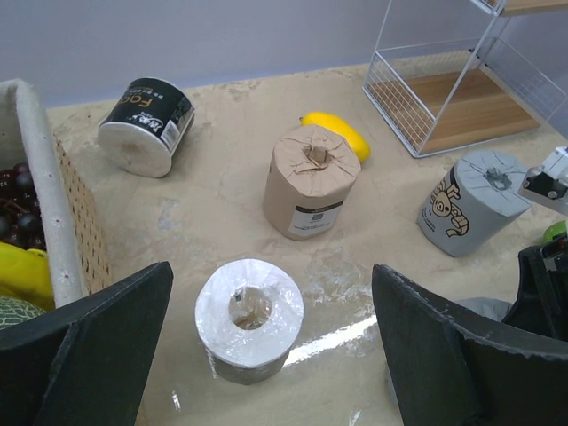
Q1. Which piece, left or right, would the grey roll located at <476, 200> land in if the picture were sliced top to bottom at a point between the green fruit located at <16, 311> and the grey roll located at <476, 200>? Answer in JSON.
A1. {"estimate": "right"}

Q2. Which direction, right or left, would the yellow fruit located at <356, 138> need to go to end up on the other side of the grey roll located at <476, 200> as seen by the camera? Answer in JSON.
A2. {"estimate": "right"}

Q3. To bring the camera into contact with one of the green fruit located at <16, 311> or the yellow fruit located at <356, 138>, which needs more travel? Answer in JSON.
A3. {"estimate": "the yellow fruit"}

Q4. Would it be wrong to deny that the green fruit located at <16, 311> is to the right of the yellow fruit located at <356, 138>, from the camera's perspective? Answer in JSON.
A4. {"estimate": "no"}

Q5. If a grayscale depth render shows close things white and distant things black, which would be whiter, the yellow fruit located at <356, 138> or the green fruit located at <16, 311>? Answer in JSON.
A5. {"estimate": "the green fruit"}

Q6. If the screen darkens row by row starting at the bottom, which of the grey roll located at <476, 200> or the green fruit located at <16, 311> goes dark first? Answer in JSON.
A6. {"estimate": "the green fruit"}

